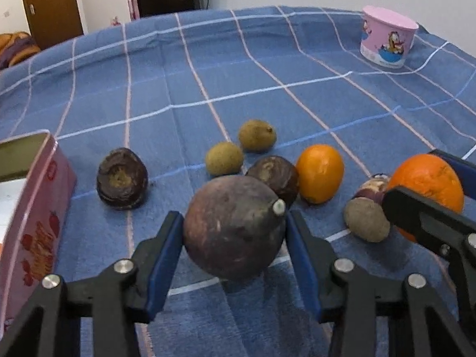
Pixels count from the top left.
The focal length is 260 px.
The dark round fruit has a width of 0.04 metres.
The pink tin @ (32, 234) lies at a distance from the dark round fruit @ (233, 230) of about 0.13 metres.
